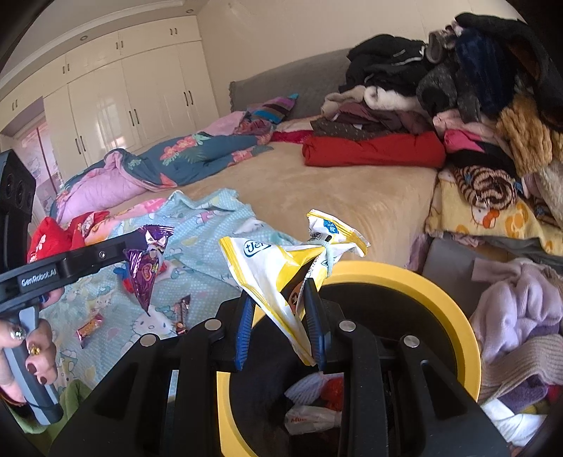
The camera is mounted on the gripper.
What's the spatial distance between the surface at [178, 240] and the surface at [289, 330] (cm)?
About 42.4 cm, straight-line.

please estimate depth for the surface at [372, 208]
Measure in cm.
44.0 cm, roughly.

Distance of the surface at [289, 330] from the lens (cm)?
The surface at [289, 330] sits about 10.4 cm away.

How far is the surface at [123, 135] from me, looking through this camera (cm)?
203.5 cm or so.

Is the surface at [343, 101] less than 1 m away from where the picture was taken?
yes

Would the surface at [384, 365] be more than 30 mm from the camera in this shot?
yes

